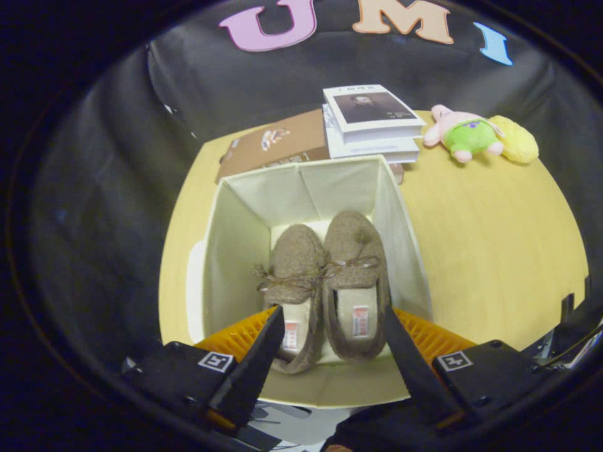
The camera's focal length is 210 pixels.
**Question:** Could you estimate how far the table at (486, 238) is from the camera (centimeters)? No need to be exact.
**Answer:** 26

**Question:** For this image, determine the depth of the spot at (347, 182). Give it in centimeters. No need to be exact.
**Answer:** 25

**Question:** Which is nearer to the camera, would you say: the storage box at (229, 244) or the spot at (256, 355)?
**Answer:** spot at (256, 355)

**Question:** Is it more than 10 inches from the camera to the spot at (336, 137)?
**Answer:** yes

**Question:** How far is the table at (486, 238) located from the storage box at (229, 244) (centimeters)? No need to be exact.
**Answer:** 43

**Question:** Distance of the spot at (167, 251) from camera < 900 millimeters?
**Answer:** yes

